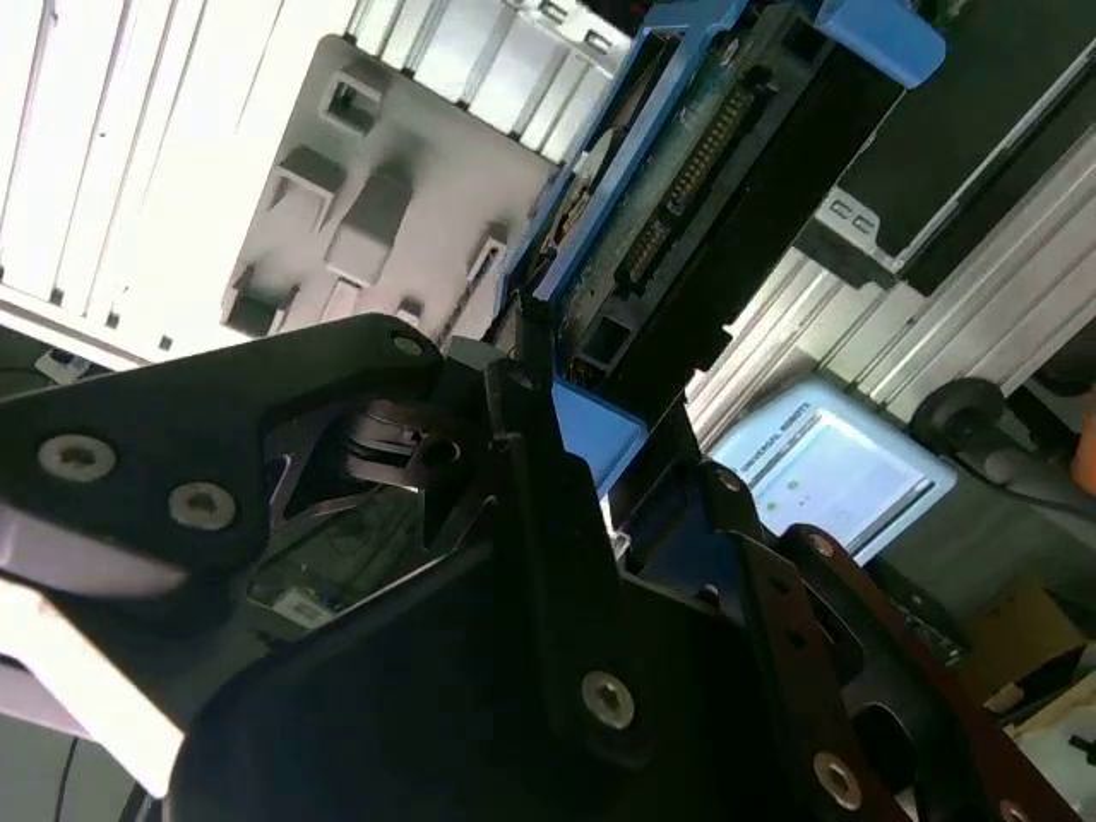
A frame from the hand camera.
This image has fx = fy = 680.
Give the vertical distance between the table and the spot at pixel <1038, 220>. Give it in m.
It's 0.000m up.

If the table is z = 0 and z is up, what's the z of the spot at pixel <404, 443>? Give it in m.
It's 0.404m up.

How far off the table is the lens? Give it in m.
The camera is at 0.493m.

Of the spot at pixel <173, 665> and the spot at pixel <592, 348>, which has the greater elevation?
It's the spot at pixel <173, 665>.

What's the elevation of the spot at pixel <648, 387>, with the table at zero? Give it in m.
Its height is 0.382m.

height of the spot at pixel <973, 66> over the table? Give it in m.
It's 0.150m up.

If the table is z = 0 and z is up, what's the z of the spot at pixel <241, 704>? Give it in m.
It's 0.458m up.

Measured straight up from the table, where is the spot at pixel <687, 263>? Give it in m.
Its height is 0.376m.

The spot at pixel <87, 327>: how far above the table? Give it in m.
It's 0.000m up.

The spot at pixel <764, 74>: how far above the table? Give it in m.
It's 0.370m up.

